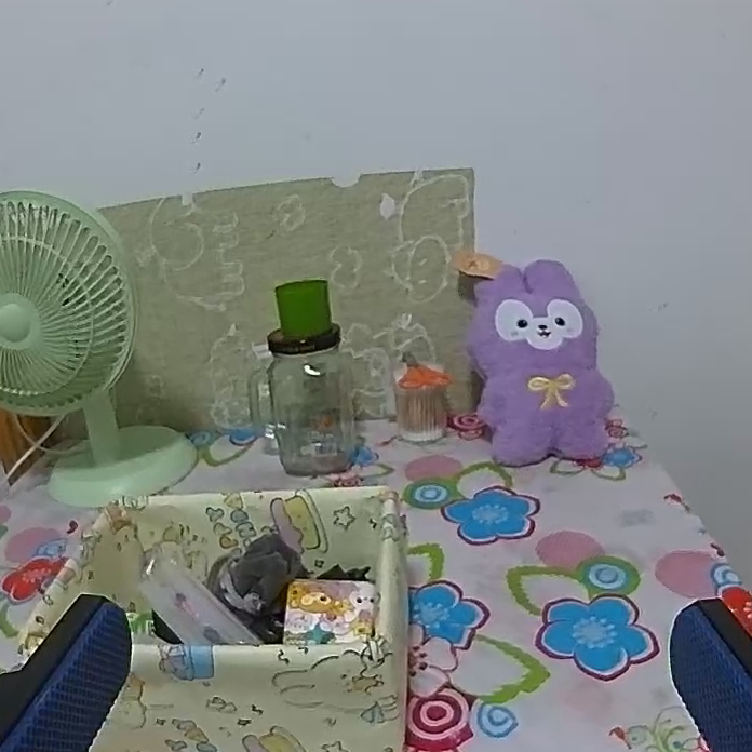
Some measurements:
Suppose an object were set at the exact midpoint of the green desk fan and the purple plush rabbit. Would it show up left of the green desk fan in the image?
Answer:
no
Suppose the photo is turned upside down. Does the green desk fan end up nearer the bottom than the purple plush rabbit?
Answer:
yes
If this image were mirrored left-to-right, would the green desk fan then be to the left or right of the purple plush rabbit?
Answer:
right
